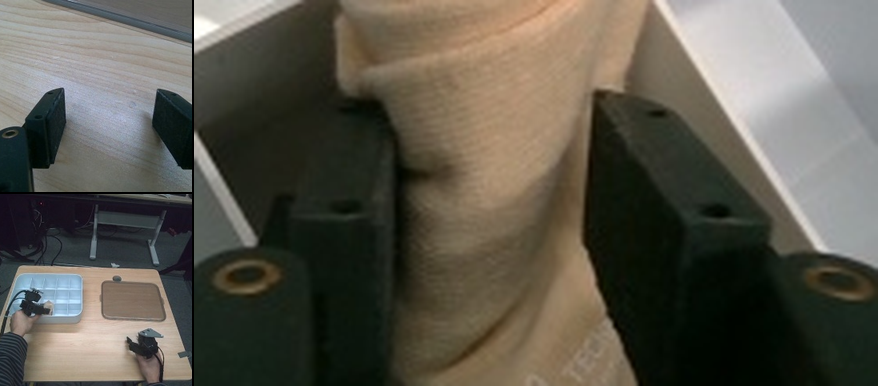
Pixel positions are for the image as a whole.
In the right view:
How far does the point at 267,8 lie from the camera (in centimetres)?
8.8

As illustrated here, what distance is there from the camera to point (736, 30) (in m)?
0.172

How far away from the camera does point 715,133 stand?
110mm

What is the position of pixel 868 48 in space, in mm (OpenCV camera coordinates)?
(66, -29, 164)

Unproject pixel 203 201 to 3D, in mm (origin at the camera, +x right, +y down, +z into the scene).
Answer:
(-60, 2, 134)

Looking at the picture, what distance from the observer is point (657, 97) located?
116mm

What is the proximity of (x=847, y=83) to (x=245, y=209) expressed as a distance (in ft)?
0.414

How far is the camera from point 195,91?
0.098 metres

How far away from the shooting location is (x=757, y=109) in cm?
17.0

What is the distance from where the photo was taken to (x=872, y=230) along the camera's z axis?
15.5cm

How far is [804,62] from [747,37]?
0.014 metres

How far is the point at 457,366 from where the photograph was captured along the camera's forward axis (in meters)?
0.088

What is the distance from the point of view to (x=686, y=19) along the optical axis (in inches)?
6.62

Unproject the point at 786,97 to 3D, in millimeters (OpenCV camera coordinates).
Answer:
(52, -21, 173)
